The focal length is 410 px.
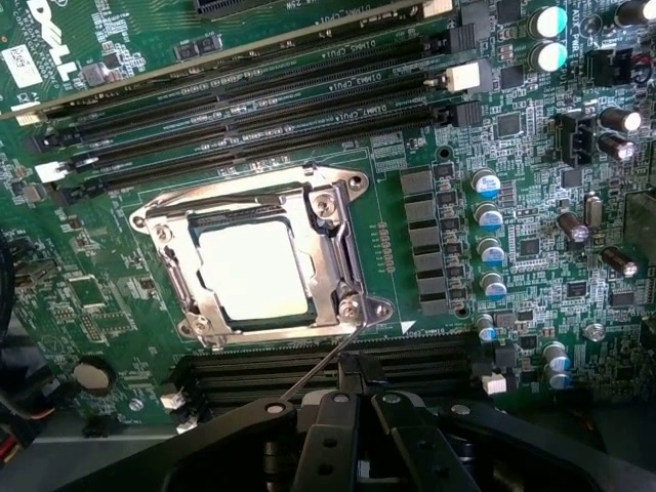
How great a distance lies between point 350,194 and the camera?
5.97 inches

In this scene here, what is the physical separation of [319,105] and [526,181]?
77 millimetres

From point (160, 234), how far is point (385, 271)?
95 millimetres

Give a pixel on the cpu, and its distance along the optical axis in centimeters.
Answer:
(253, 269), 16.5 centimeters

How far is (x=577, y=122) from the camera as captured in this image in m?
0.12

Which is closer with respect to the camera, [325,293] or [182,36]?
[182,36]

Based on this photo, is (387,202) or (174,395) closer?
(387,202)

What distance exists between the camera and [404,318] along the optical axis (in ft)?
0.57

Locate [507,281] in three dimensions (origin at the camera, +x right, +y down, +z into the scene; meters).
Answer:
(0.071, 0.012, 0.158)

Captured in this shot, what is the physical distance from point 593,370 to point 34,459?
0.30m

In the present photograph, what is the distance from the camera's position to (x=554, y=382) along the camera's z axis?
16.5cm

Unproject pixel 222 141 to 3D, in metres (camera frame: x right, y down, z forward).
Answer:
(-0.039, -0.041, 0.150)

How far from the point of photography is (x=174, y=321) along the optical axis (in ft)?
0.64

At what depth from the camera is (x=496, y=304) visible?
16.4 cm

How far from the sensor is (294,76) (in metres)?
0.14

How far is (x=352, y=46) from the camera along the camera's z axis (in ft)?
0.43

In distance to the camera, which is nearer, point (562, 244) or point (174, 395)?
point (562, 244)

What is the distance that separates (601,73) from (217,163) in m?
0.13

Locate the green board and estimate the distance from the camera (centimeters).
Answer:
(513, 205), 14.5 centimeters
